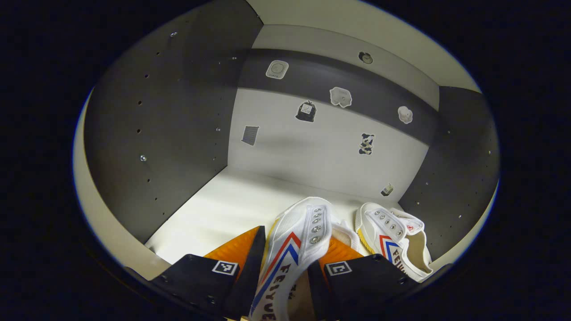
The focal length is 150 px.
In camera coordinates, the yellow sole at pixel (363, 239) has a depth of 7.2 inches.
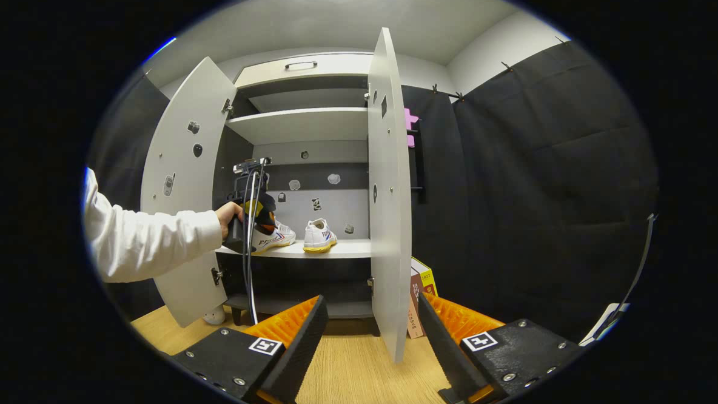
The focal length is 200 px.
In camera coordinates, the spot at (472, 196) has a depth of 36.6 inches.
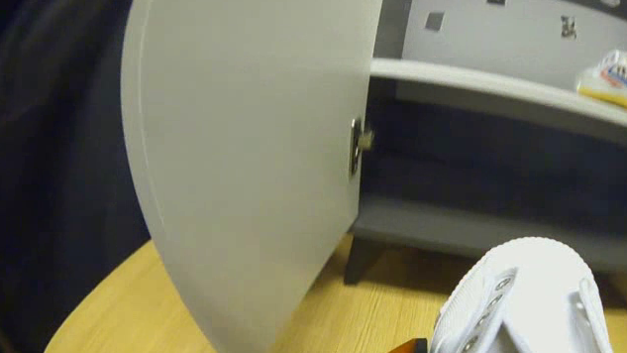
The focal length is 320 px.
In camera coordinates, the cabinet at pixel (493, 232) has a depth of 13.7 inches.
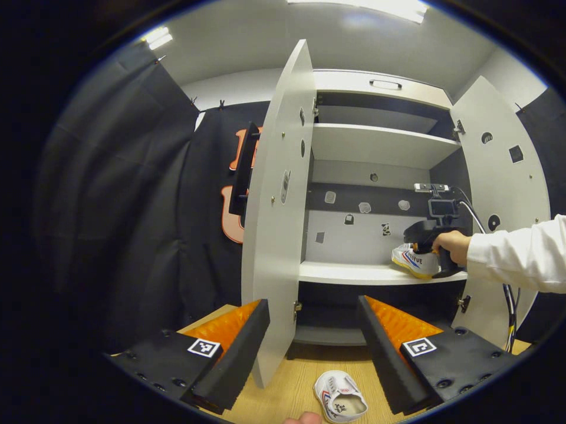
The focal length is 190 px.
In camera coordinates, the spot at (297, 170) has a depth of 13.5 inches.
